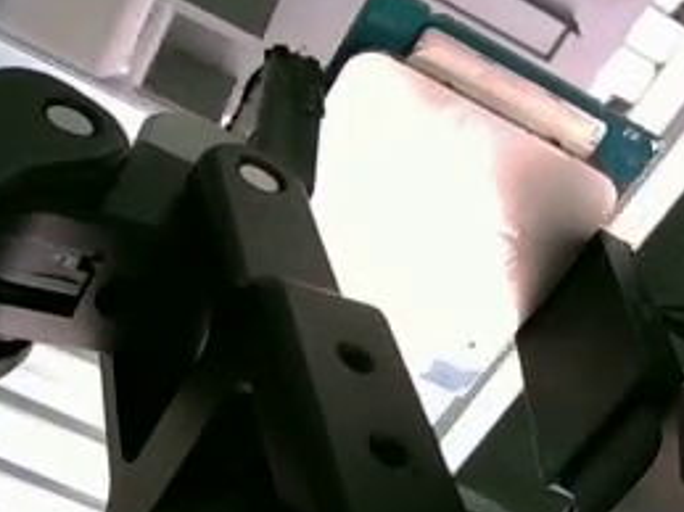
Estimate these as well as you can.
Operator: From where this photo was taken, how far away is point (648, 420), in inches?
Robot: About 4.9 inches.
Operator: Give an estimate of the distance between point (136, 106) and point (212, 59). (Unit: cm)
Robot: They're about 3.8 centimetres apart.
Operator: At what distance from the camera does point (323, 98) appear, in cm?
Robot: Point (323, 98) sits about 13.8 centimetres away.
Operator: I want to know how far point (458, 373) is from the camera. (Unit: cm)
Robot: The camera is 16.3 centimetres from point (458, 373).
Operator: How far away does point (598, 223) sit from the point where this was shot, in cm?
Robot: The depth is 14.8 centimetres.
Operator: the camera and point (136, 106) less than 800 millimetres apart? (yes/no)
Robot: yes
